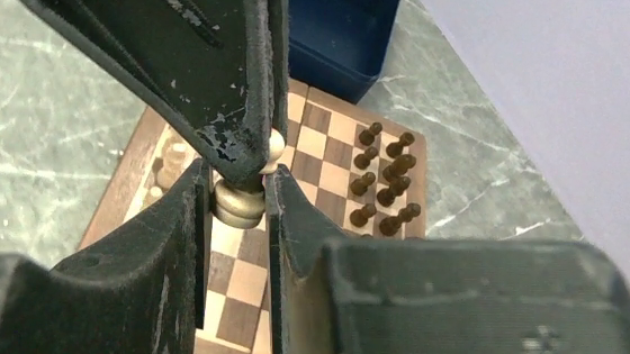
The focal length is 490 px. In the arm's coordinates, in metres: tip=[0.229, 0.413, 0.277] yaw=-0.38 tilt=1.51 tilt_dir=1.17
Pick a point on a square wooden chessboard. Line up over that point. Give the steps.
Square wooden chessboard: pixel (326, 120)
Spot straight below the gripper: (242, 173)
Gap right in the image ≈ 0.161 m
Gap up in the image ≈ 0.218 m
Image right, in the arm's axes = (cos(yaw), sin(yaw)) = (cos(-0.38), sin(-0.38)) = (0.929, -0.371)
Image up, in the arm's axes = (-sin(yaw), cos(yaw)) = (0.371, 0.929)
Move = gap right × image right + gap up × image up = 0.161 × (0.929, -0.371) + 0.218 × (0.371, 0.929) = (0.230, 0.143) m
Target = tip + move = (0.229, 0.413) + (0.230, 0.143) = (0.459, 0.556) m
Length of the move = √(0.230² + 0.143²) = 0.271 m
Lined up to begin with (within 0.02 m)? 0.271 ≥ 0.02, so no
